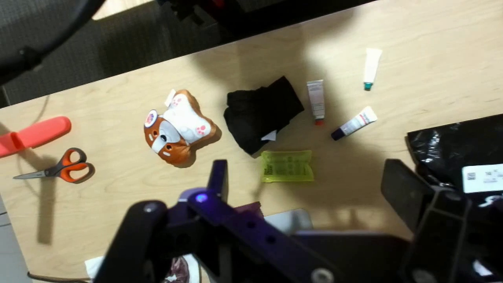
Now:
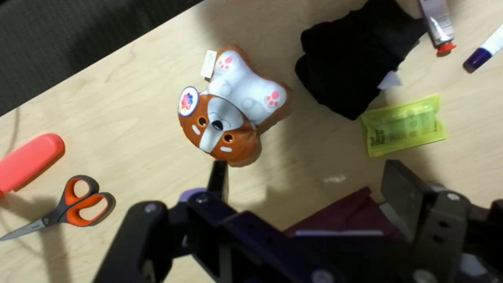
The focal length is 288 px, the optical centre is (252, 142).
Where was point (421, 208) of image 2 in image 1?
on the gripper
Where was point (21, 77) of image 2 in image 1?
[58, 55]
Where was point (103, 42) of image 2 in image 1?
[130, 42]
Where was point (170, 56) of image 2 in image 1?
[150, 86]
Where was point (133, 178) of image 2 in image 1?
[110, 158]
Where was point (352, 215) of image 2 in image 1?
hidden
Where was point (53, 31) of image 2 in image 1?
[92, 25]
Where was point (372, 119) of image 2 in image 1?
[267, 157]
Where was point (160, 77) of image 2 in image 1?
[141, 97]
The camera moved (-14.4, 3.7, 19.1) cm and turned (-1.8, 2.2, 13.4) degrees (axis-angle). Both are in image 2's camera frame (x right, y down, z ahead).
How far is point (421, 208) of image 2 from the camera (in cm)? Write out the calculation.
In image 1: it moves with the camera, so can't triangulate
Estimated depth ≈ 12.6 cm
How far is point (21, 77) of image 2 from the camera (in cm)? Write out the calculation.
In image 1: (58, 55)
Lens distortion: small
With the camera's turn undone = (58, 55) rotated by (1.8, -2.2, -13.4) degrees = (23, 93)
Disparity in y = 93 - 77 = 16 px
Pixels from centre = 93 - 142 = -49 px
Depth = (focal length * move down - pixels from centre * move ahead) / disparity = (288 * 3.7 - (-49) * 19.1) / 16 = (1065.6 - (-935.9)) / 16 = 2001.5 / 16 = 125.1 cm
